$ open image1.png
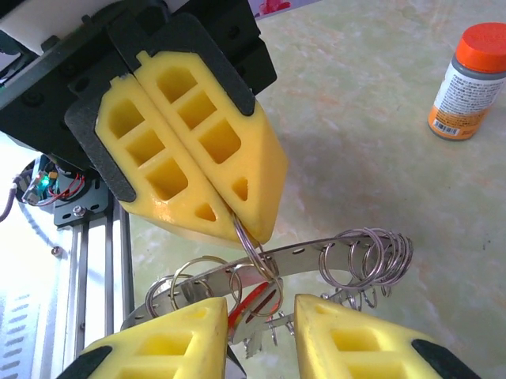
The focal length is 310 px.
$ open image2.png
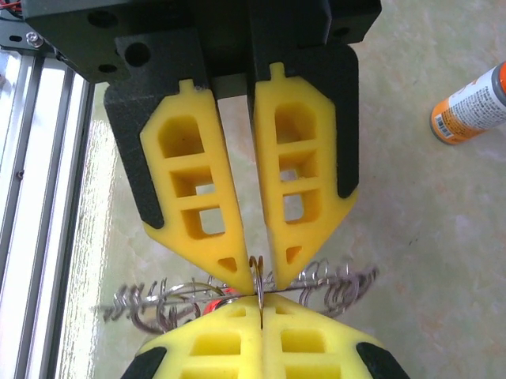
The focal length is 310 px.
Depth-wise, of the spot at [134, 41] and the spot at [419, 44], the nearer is the spot at [134, 41].
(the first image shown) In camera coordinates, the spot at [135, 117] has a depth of 10 cm.
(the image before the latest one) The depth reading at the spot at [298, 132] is 39 cm.
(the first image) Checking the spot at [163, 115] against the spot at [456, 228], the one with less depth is the spot at [163, 115].
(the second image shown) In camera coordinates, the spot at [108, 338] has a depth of 26 cm.
